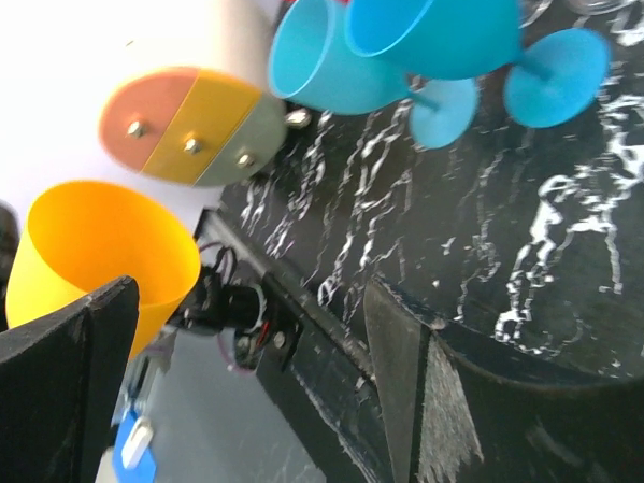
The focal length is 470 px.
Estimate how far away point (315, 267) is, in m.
0.57
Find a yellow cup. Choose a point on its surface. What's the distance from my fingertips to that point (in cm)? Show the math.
Where the fingertips would meet: at (249, 284), depth: about 14.9 cm
Yellow cup: at (103, 235), depth: about 24.6 cm
Forward = object depth - fingertip depth = 24.6 - 14.9 = 9.7 cm
Right of the fingertips: about -8.2 cm
Down from the fingertips: about -1.5 cm
Total distance = sqrt(forward^2 + right^2 + down^2) = sqrt(9.7^2 + (-8.2)^2 + (-1.5)^2) = 12.8 cm
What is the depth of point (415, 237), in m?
0.44
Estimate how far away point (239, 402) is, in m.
0.67
